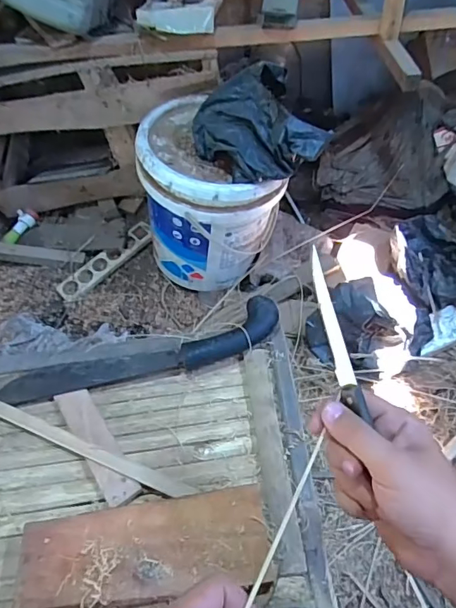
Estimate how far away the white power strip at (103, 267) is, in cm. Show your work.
Edge pixels: (61, 297), (150, 228)
Actual size ≈ 27.8 cm
Apparent size = √((150 − 61)² + (297 − 228)²) = 113 px
Focal length ≈ 480 px
Distance = focal length × actual size ÷ apparent size = 480 × 27.8 ÷ 113 = 118.1 cm
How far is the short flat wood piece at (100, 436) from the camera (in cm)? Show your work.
Edge pixels: (66, 393), (127, 503)
Actual size ≈ 13.9 cm
Apparent size = √((127 − 66)² + (503 − 393)²) = 126 px
Distance = focal length × actual size ÷ apparent size = 480 × 13.9 ÷ 126 = 53.0 cm
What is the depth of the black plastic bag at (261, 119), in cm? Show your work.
Edge pixels: (192, 139), (286, 71)
Actual size ≈ 21.0 cm
Apparent size = √((286 − 192)² + (139 − 71)²) = 116 px
Distance = focal length × actual size ÷ apparent size = 480 × 21.0 ÷ 116 = 86.9 cm
